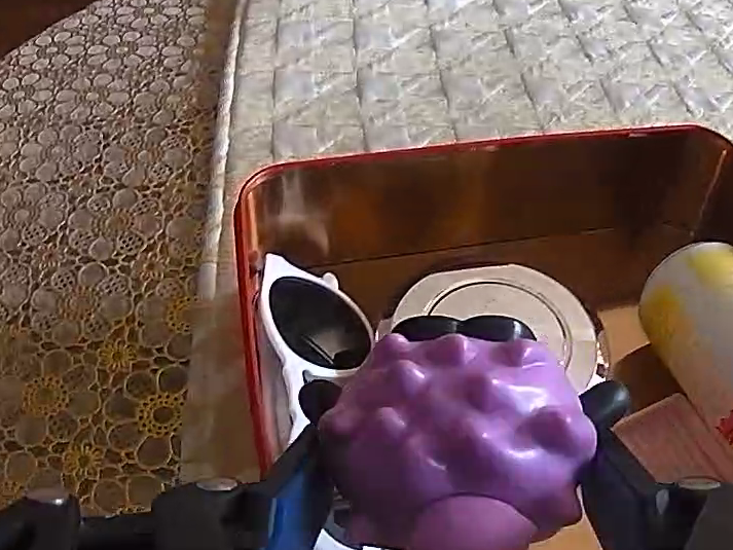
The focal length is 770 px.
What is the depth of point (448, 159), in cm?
26.1
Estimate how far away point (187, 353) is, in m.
0.271
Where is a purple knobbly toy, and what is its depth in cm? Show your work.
Location: (456, 447)
Opposite edges: (357, 374), (561, 528)
Apparent size = sqrt((561 - 357)^2 + (528 - 374)^2) = 256 px
Real size ≈ 4.5 cm
Depth = focal length * real size / apparent size = 770 * 4.5 / 256 = 13.5 cm
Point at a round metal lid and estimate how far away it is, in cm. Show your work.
Location: (491, 289)
Opposite edges: (419, 280), (603, 347)
Apparent size = sqrt((603 - 419)^2 + (347 - 280)^2) = 196 px
Real size ≈ 6.4 cm
Depth = focal length * real size / apparent size = 770 * 6.4 / 196 = 25.1 cm
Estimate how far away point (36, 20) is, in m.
1.306
